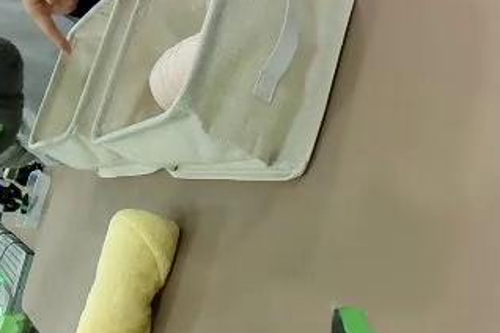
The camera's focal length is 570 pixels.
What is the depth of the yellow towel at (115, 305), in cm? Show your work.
Physical span ≈ 7.7 cm
Edge pixels: (87, 297), (154, 316)
Apparent span = √((154 - 87)² + (316 - 297)²) = 70 px
Depth = focal length × physical span / apparent span = 570 × 7.7 / 70 = 62.7 cm
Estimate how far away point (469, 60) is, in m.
0.35
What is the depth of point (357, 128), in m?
0.44
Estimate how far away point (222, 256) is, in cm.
55.0
